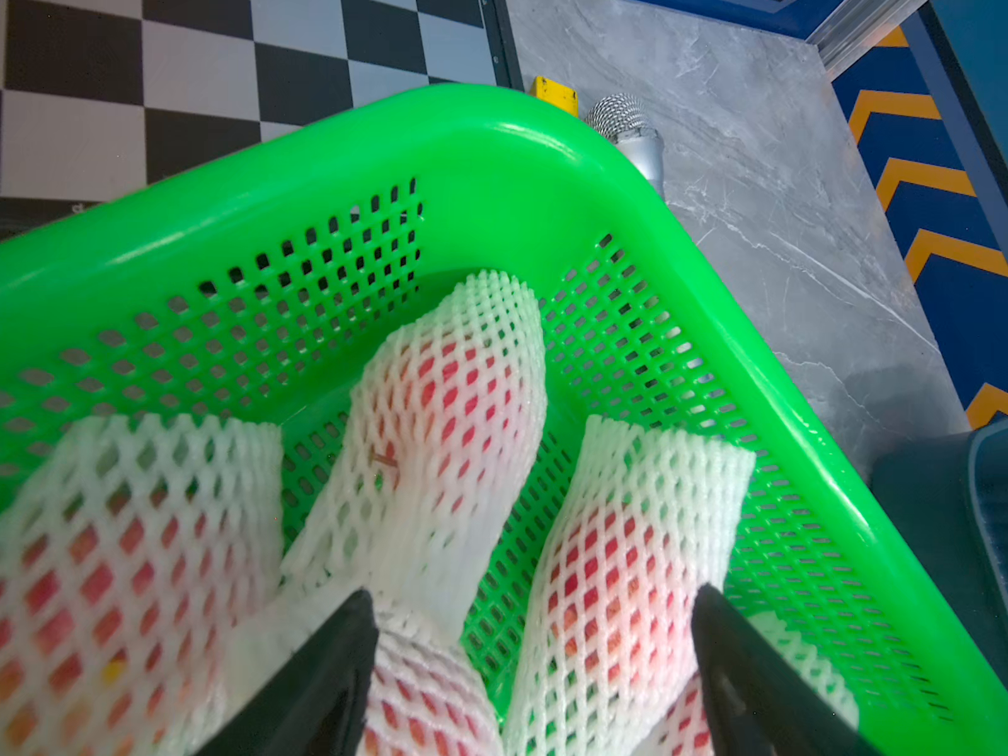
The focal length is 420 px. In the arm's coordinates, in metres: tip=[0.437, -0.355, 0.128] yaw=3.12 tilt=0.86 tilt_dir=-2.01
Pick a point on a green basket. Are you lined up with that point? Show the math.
Green basket: at (508, 151)
Where the gripper would land, going straight down: (481, 583)
Offset right in the picture ≈ -0.005 m, after correcting for the viewing angle (in raw pixels, the point is right of the landing spot)
Offset up in the picture ≈ 0.128 m
Picture right, in the arm's axes = (cos(yaw), sin(yaw)) = (cos(3.12), sin(3.12)) = (-1.000, 0.022)
Picture up, in the arm's axes = (-sin(yaw), cos(yaw)) = (-0.022, -1.000)
Move = offset right × picture right + offset up × picture up = -0.005 × (-1.000, 0.022) + 0.128 × (-0.022, -1.000) = (0.002, -0.128) m
Target = tip + move = (0.437, -0.355) + (0.002, -0.128) = (0.439, -0.483) m
Distance to move = √(0.002² + (-0.128)²) = 0.128 m
Lined up (within 0.02 m)? 0.128 ≥ 0.02, so no
